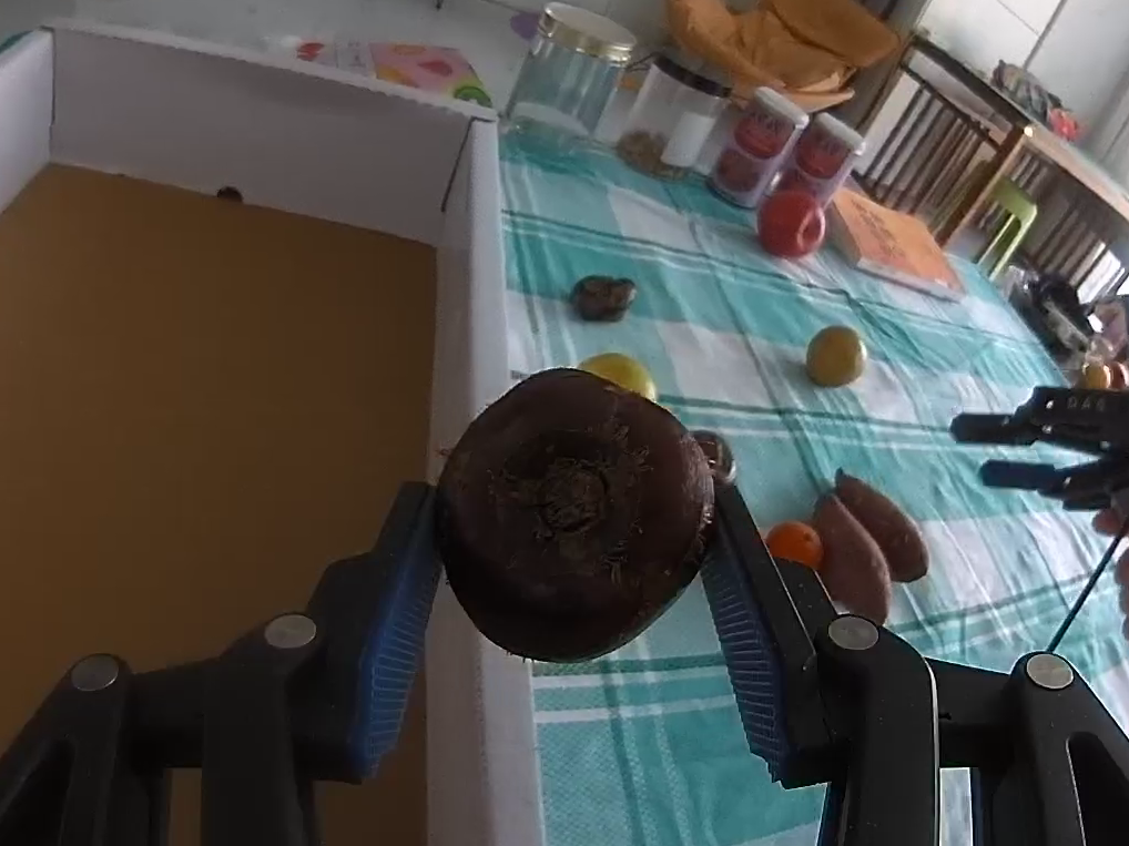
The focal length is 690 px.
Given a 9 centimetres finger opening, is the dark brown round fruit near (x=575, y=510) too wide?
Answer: No
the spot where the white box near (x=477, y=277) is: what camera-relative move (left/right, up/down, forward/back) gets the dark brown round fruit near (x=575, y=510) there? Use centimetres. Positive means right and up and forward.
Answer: -3.9, +4.9, +18.6
